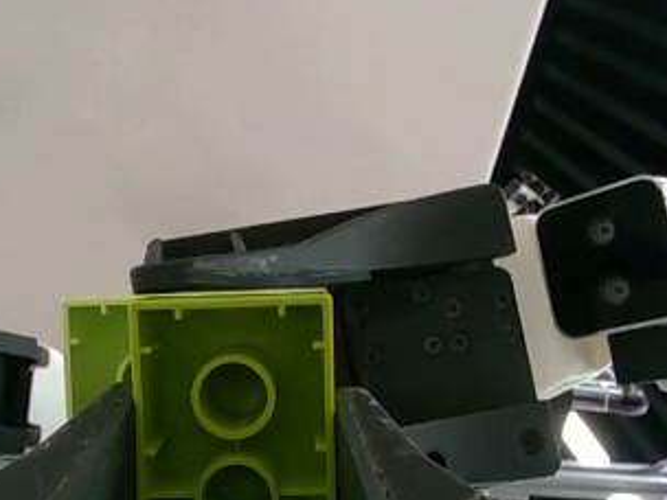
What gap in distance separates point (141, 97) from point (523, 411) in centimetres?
55.9

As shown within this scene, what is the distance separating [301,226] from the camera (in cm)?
24.3

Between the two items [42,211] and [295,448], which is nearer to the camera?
[295,448]

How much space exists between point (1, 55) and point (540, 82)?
3.76 metres

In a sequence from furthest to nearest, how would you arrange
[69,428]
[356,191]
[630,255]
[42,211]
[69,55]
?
[356,191] > [42,211] > [69,55] > [630,255] > [69,428]

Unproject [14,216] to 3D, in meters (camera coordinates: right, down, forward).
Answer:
(-0.280, -0.030, 0.741)

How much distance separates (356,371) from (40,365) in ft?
0.92

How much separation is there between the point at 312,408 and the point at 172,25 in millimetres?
616

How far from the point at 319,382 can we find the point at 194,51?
619mm

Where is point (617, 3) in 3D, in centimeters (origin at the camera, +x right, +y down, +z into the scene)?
(117.1, -101.7, 368.2)

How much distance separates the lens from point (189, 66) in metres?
0.72

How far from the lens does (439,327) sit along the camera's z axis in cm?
24.8

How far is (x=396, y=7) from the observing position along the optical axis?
0.74m

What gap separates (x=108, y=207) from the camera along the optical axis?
2.486ft

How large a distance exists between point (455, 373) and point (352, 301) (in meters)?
0.04

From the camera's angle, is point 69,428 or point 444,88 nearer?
point 69,428

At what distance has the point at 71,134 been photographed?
2.364 ft

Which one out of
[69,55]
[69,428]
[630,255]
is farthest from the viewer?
[69,55]

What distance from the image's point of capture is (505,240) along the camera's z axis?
245 mm

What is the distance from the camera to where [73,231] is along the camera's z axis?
76.0 centimetres

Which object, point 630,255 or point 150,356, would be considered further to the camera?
point 630,255

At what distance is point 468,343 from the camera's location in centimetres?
24.7

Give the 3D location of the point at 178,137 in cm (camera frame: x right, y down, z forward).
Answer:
(-13.5, -9.7, 74.4)
